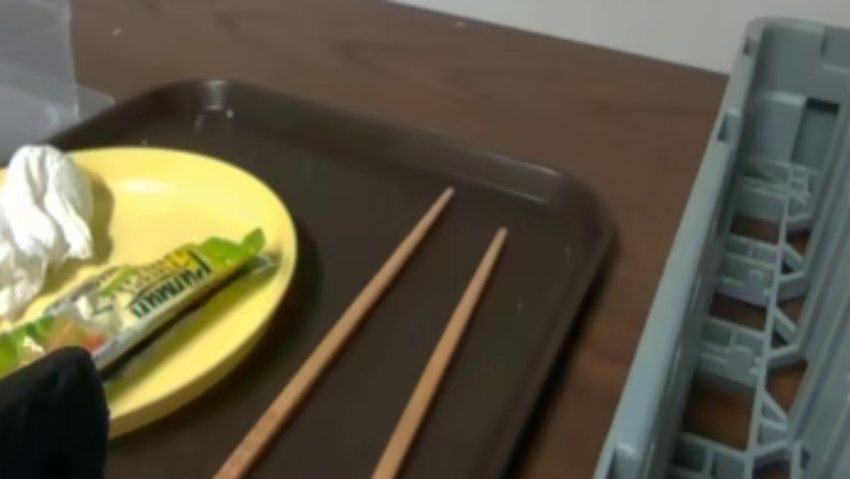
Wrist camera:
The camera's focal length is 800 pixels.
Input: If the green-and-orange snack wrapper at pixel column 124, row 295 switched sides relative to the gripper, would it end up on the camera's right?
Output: yes
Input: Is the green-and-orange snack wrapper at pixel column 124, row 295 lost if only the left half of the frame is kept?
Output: no
